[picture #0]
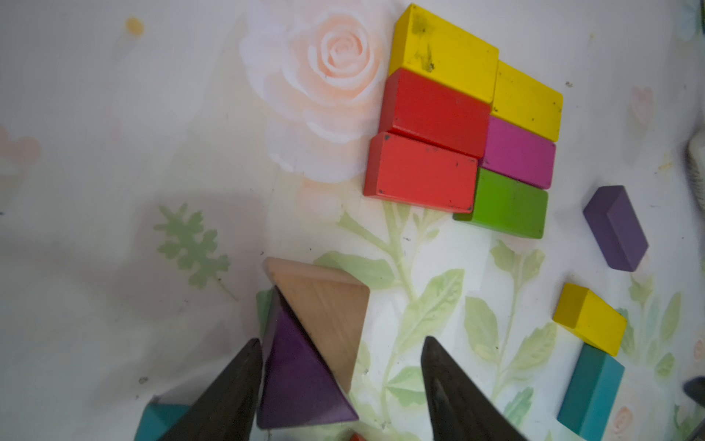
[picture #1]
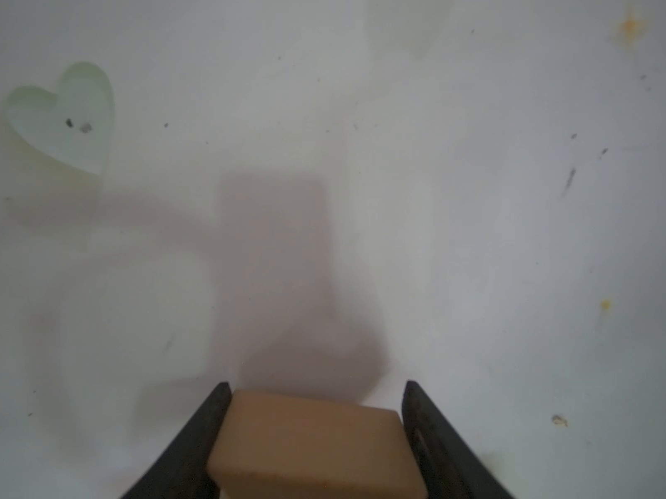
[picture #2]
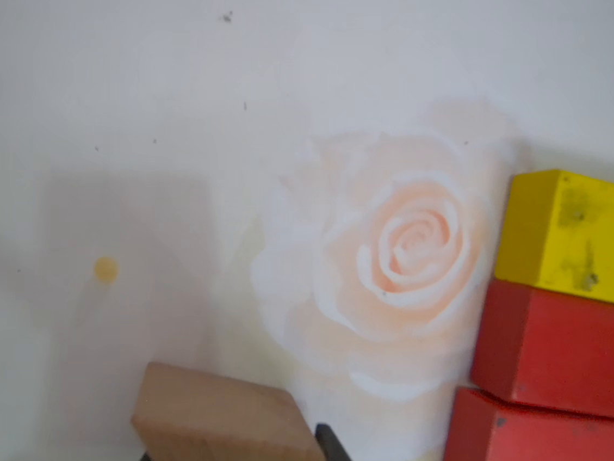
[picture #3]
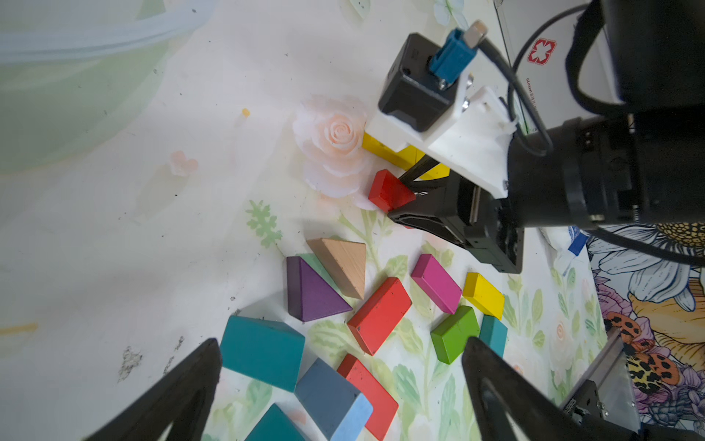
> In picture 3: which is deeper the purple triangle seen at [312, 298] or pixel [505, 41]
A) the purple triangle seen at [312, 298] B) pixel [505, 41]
B
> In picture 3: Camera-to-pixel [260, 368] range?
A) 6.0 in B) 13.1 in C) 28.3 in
A
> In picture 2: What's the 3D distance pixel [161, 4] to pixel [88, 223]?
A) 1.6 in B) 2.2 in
B
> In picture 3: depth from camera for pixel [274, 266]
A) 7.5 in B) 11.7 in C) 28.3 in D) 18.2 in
A
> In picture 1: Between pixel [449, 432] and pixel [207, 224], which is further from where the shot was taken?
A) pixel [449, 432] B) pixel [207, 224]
B
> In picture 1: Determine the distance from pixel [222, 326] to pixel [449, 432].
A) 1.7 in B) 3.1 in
B
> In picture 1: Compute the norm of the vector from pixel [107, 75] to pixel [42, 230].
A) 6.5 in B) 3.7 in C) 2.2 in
C
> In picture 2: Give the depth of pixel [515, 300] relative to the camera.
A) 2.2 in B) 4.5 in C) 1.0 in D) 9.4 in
B
